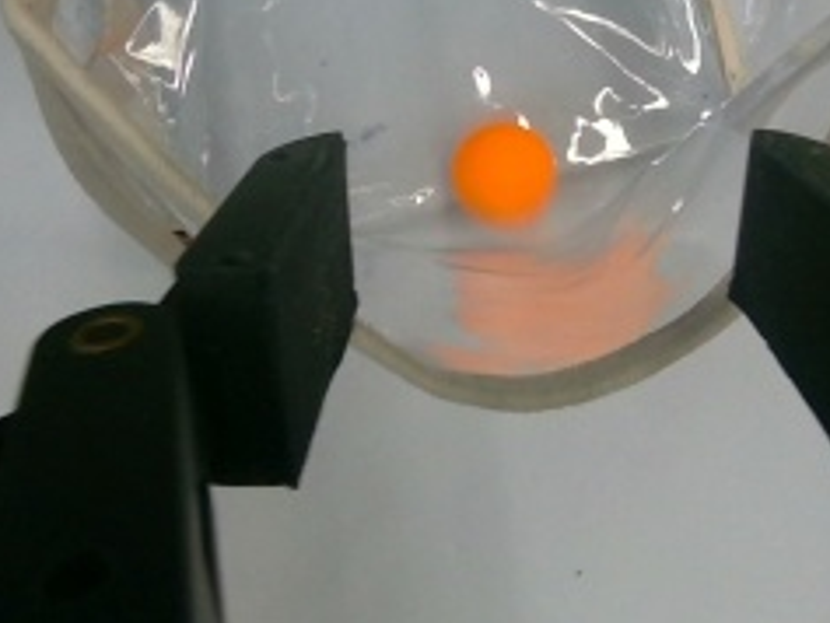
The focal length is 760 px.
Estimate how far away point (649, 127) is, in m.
0.325
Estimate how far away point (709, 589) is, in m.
0.310
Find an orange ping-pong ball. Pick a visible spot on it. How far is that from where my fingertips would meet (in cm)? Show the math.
Where the fingertips would meet: pixel (552, 250), depth: about 11.2 cm
Orange ping-pong ball: pixel (506, 159), depth: about 30.6 cm
Ahead = object depth - fingertip depth = 30.6 - 11.2 = 19.4 cm
Right of the fingertips: about -0.3 cm
Down from the fingertips: about -2.5 cm
Straight-line distance = sqrt(ahead^2 + right^2 + down^2) = sqrt(19.4^2 + (-0.3)^2 + (-2.5)^2) = 19.6 cm
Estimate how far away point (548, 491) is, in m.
0.312
